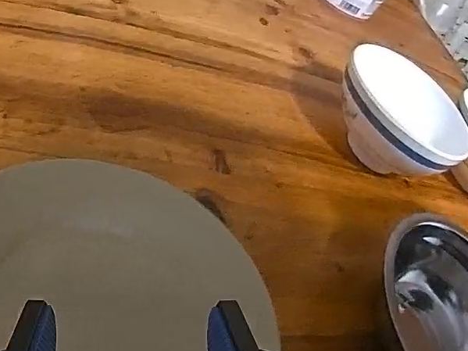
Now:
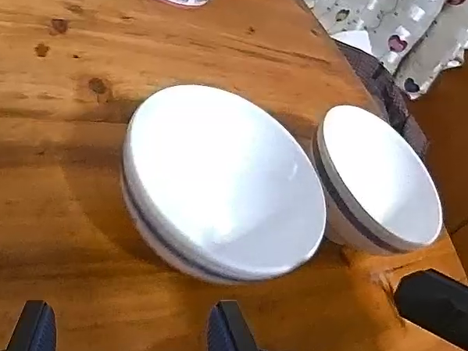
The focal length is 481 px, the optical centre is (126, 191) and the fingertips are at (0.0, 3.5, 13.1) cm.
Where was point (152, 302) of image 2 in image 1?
[355, 186]
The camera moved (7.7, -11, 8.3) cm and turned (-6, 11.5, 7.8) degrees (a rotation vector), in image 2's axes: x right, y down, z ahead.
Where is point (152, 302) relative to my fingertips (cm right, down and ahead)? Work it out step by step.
Match in image 1: (355, 186)
Lens distortion: noticeable, but triangulation still works here
With the camera's turn undone = (355, 186) rotated by (6, -11.5, -7.8) degrees = (241, 115)
Shift in y = 115 - 302 = -187 px
Pixels from centre = 115 - 191 = -76 px
Depth = (focal length × move down - pixels from centre × move ahead) / shift = (481 × (-11) - (-76) × 8.3) / (-187) = (-5291 - (-630.8)) / (-187) = -4660.2 / (-187) = 24.9 cm
Right of the camera = (x - centre x) × depth / focal length = (152 - 126) × 24.9 / 481 = 1.3 cm
Down from the camera = (y - centre y) × depth / focal length = (302 - 191) × 24.9 / 481 = 5.7 cm
Offset = (right, down, depth) - fingertips = (1.3, 5.7, 24.9) - (0.0, 3.5, 13.1) = (1.3, 2.2, 11.8) cm
Would closing now pinch that exact spot? no
